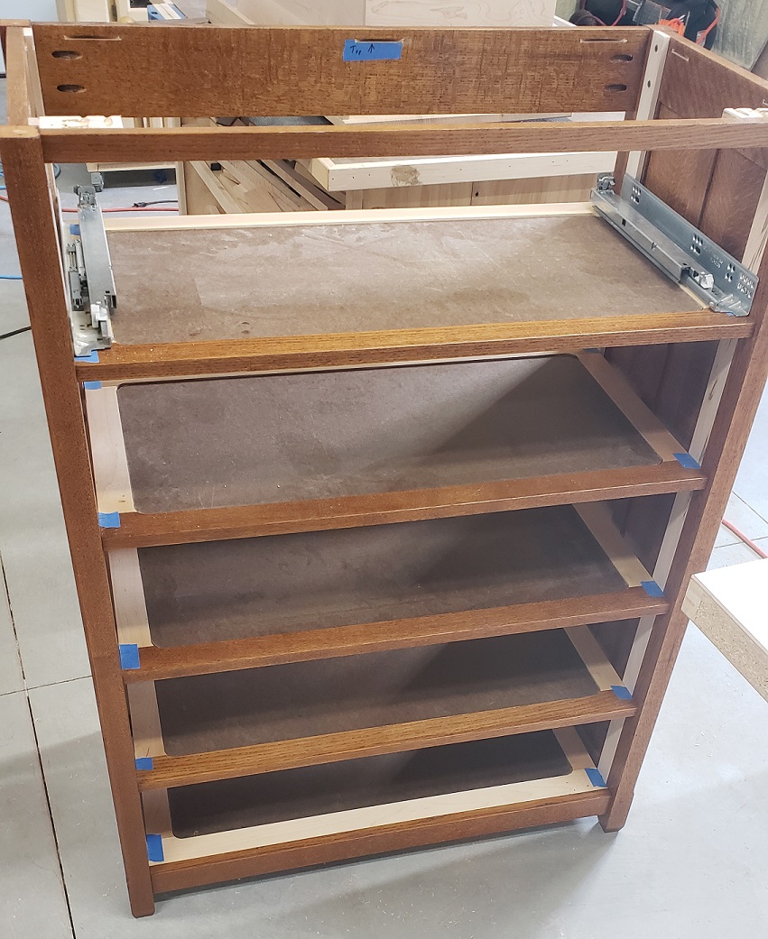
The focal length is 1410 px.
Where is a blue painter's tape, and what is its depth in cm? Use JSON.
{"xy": [371, 50], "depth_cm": 197.2}
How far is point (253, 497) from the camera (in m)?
1.938
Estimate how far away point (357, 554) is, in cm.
228.4
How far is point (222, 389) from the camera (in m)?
2.203
